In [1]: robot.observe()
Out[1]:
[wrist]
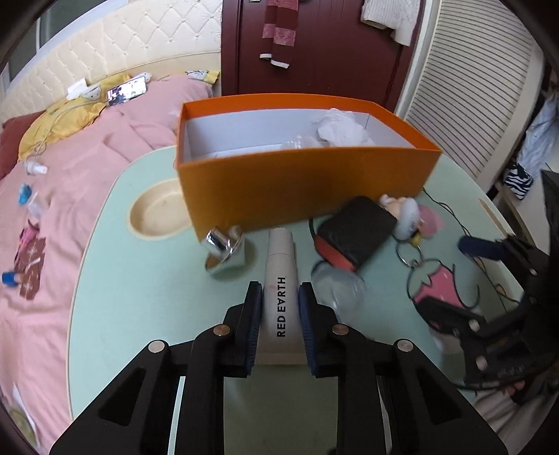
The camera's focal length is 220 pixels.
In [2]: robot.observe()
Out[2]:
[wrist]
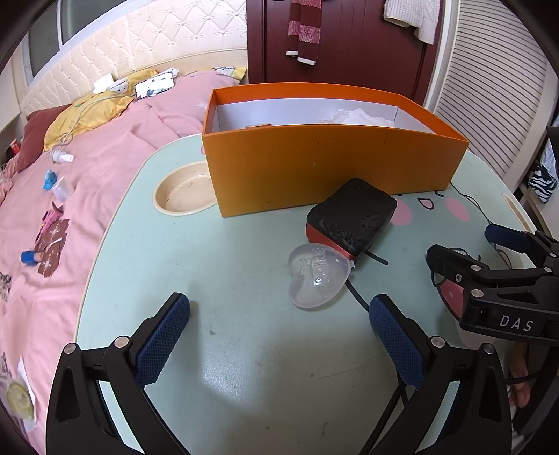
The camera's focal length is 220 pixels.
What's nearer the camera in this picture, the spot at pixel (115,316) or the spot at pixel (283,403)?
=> The spot at pixel (283,403)
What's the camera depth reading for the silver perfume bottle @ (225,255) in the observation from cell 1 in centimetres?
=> 12.6 centimeters
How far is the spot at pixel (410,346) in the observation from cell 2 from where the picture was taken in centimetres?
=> 6.1 centimeters
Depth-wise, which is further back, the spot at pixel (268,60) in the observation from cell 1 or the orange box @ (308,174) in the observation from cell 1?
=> The spot at pixel (268,60) in the observation from cell 1
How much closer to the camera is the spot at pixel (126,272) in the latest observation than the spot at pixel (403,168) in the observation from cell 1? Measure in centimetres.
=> 3.2 centimeters
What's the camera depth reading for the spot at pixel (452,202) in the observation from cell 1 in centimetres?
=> 22.2 centimeters
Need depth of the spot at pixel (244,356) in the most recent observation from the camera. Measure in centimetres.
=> 9.7 centimeters
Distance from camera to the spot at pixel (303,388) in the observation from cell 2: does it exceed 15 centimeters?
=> No
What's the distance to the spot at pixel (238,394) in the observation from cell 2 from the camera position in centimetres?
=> 8.4 centimeters
